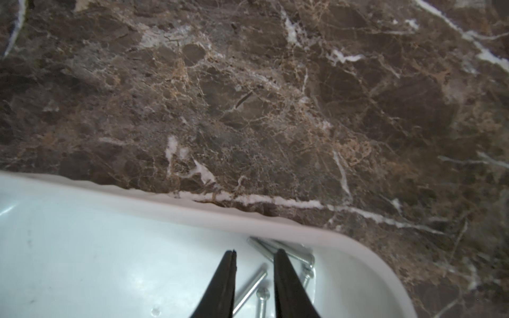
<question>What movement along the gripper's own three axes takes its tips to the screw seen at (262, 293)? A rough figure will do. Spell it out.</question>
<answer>one centimetre to the right, five centimetres down and one centimetre forward</answer>
